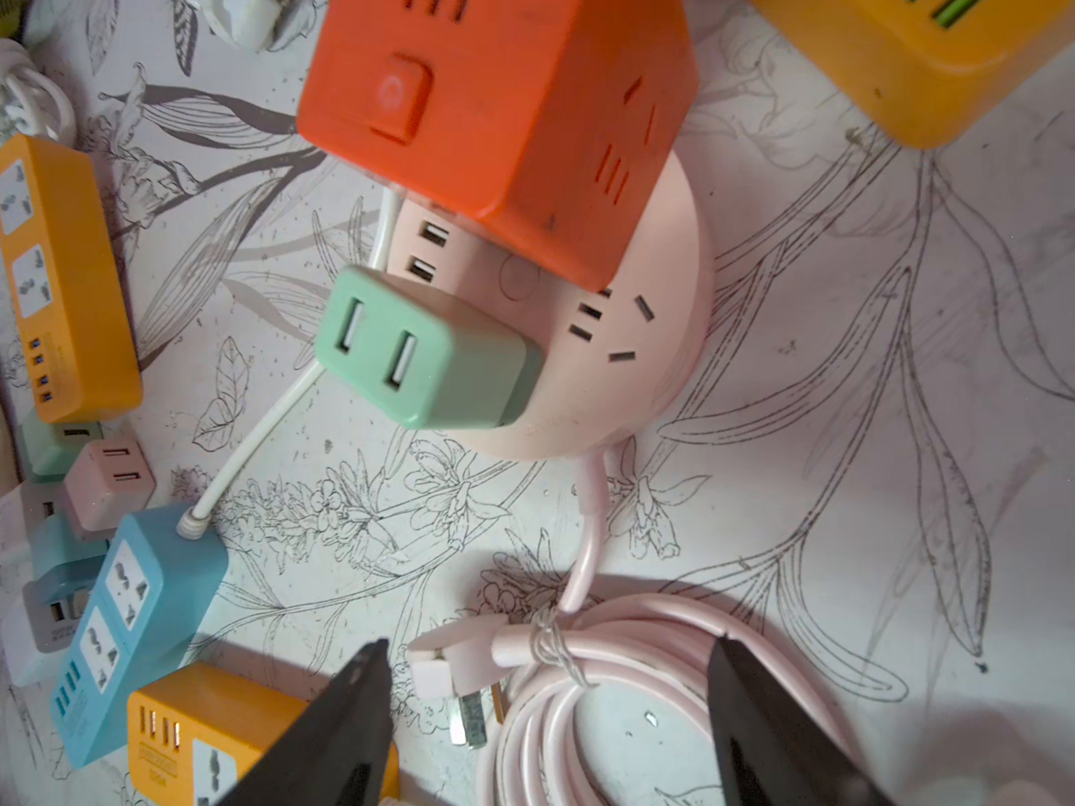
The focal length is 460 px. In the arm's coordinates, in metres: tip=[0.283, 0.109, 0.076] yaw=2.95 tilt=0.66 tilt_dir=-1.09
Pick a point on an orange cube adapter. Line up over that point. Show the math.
Orange cube adapter: at (502, 121)
Where the gripper would land: (640, 575)
Error right in the picture: about 0.000 m
Error up in the picture: about 0.095 m
Picture right, in the arm's axes = (cos(yaw), sin(yaw)) = (cos(2.95), sin(2.95)) = (-0.982, 0.190)
Picture up, in the arm's axes = (-sin(yaw), cos(yaw)) = (-0.190, -0.982)
Move = error right * picture right + error up * picture up = 0.000 * (-0.982, 0.190) + 0.095 * (-0.190, -0.982) = (-0.018, -0.093) m
Target = tip + move = (0.283, 0.109) + (-0.018, -0.093) = (0.265, 0.016) m
Distance to move = sqrt((-0.018)^2 + (-0.093)^2) = 0.095 m
Lined up before moving (within 0.02 m)? 0.095 >= 0.02, so no
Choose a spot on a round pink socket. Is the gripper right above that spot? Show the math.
Round pink socket: at (660, 322)
Where the gripper would land: (640, 575)
Error right in the picture: about 0.014 m
Error up in the picture: about 0.073 m
Picture right, in the arm's axes = (cos(yaw), sin(yaw)) = (cos(2.95), sin(2.95)) = (-0.982, 0.190)
Picture up, in the arm's axes = (-sin(yaw), cos(yaw)) = (-0.190, -0.982)
Move = error right * picture right + error up * picture up = 0.014 * (-0.982, 0.190) + 0.073 * (-0.190, -0.982) = (-0.028, -0.069) m
Target = tip + move = (0.283, 0.109) + (-0.028, -0.069) = (0.255, 0.040) m
Distance to move = sqrt((-0.028)^2 + (-0.069)^2) = 0.074 m
Lined up (within 0.02 m)? 0.074 >= 0.02, so no
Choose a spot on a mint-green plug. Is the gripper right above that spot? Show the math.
Mint-green plug: at (425, 350)
Where the gripper would land: (640, 575)
Error right in the picture: about -0.027 m
Error up in the picture: about 0.062 m
Picture right, in the arm's axes = (cos(yaw), sin(yaw)) = (cos(2.95), sin(2.95)) = (-0.982, 0.190)
Picture up, in the arm's axes = (-sin(yaw), cos(yaw)) = (-0.190, -0.982)
Move = error right * picture right + error up * picture up = -0.027 * (-0.982, 0.190) + 0.062 * (-0.190, -0.982) = (0.015, -0.066) m
Target = tip + move = (0.283, 0.109) + (0.015, -0.066) = (0.298, 0.043) m
Distance to move = sqrt(0.015^2 + (-0.066)^2) = 0.068 m
Lined up (within 0.02 m)? 0.068 >= 0.02, so no
